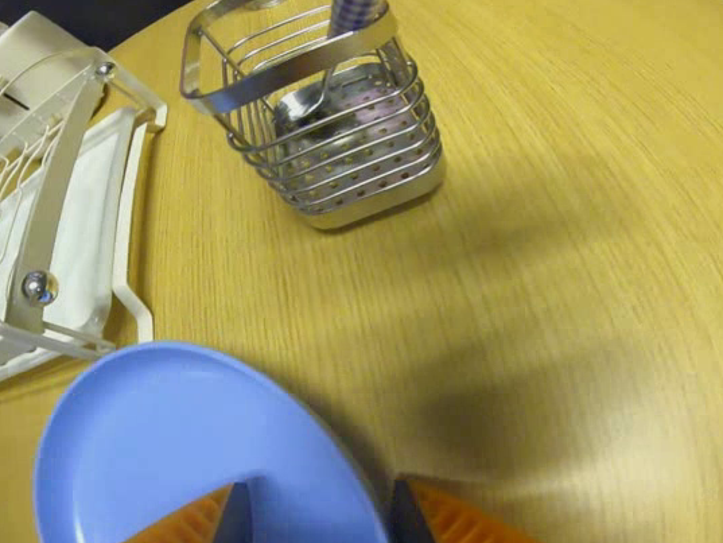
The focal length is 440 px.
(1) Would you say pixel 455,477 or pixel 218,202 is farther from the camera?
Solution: pixel 218,202
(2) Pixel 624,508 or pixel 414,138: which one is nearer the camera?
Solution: pixel 624,508
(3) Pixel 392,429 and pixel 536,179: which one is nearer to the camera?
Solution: pixel 392,429
